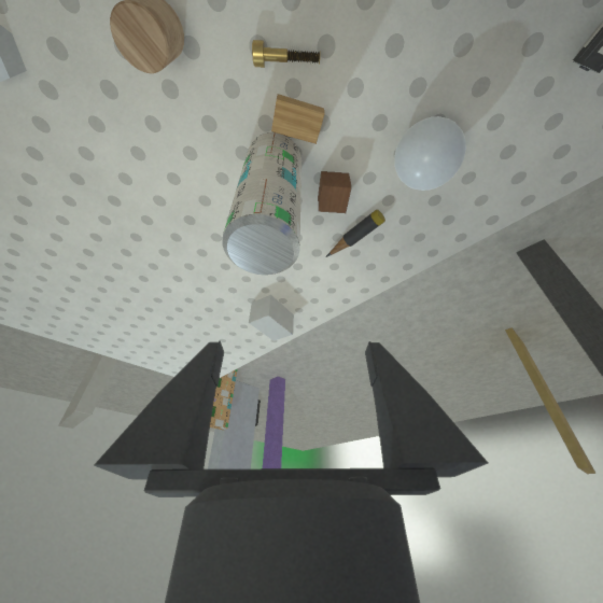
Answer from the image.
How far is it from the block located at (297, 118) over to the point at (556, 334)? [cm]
278.8
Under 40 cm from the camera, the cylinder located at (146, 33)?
Yep
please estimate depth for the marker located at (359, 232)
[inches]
12.5
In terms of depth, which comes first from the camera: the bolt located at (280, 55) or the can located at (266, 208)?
can
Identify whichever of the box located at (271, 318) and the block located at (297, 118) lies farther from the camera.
box
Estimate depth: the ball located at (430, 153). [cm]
21.6
